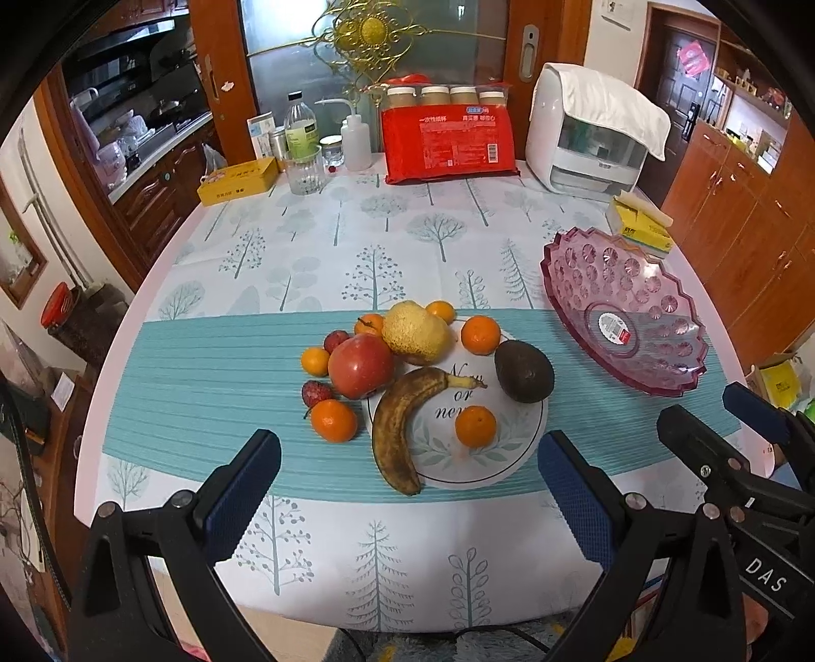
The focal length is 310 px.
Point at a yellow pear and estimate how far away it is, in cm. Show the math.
Pixel: (416, 331)
Edge pixels: (386, 313), (444, 354)
Size in the image = sqrt((444 - 386)^2 + (354 - 313)^2) = 71 px
True size: about 7.1 cm
Distance from the camera = focal length * true size / size in the image = 310 * 7.1 / 71 = 31.0 cm
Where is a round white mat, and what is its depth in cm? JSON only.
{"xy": [515, 448], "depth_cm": 29.4}
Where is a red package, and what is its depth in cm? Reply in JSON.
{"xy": [449, 145], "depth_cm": 51.0}
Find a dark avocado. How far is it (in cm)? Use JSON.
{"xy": [523, 372], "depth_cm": 29.1}
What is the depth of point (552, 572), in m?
0.219
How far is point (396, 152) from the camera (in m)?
0.506
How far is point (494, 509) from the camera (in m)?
0.261
